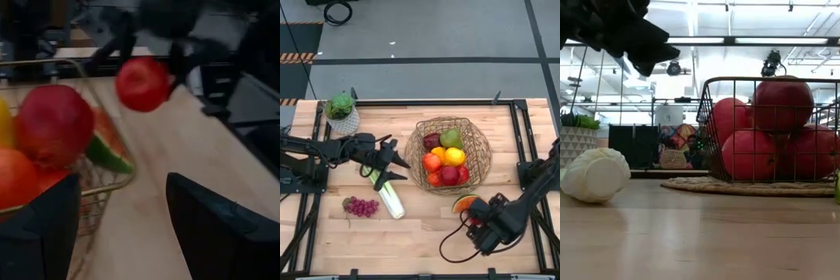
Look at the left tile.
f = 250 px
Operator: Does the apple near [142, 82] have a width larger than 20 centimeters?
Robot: No
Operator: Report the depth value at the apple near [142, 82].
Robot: 0.352 meters
